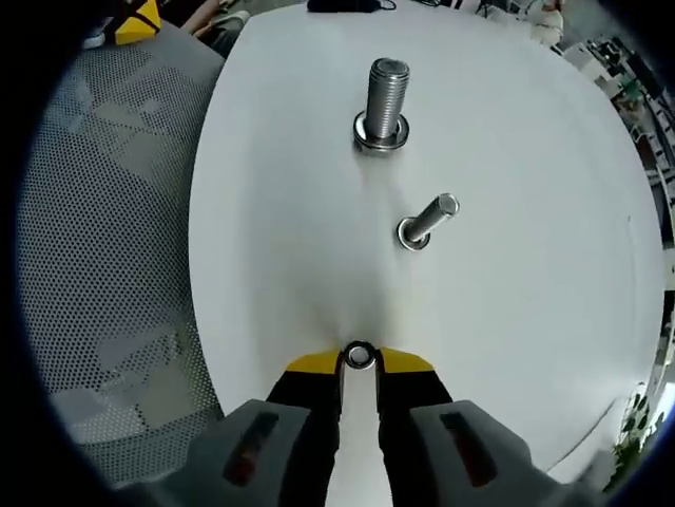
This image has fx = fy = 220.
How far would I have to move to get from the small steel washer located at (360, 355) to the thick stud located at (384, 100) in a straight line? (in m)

0.143

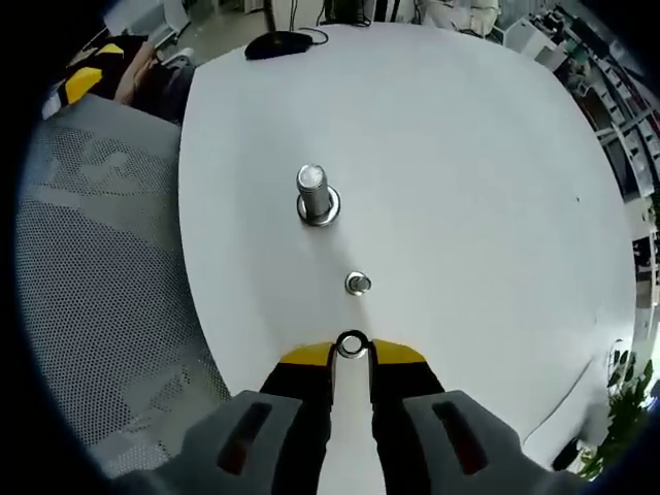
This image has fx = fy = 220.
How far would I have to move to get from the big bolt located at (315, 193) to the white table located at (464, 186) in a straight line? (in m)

0.169

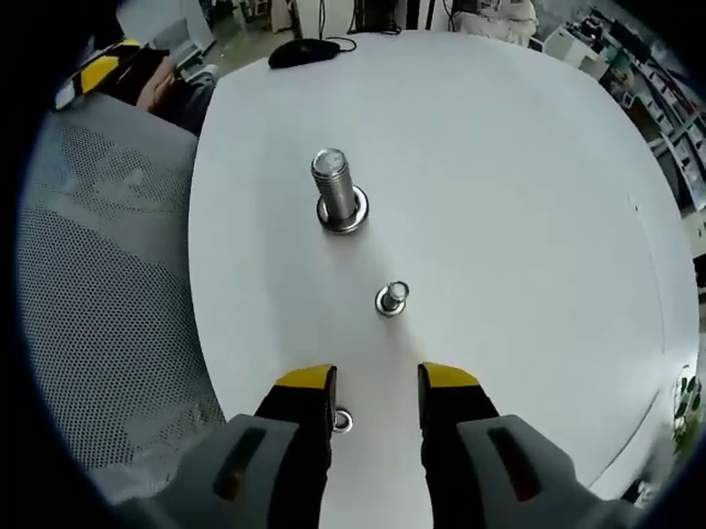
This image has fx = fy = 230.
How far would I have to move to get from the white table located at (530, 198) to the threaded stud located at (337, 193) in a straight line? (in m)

0.180

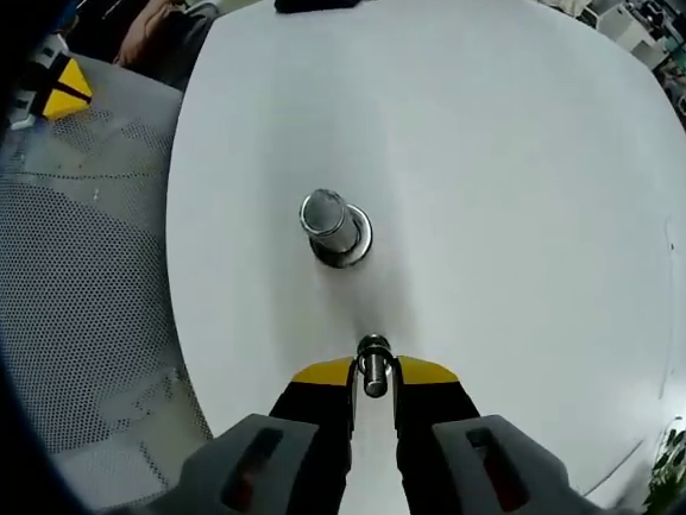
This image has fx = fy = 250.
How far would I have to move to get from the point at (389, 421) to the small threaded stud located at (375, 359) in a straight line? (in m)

0.070

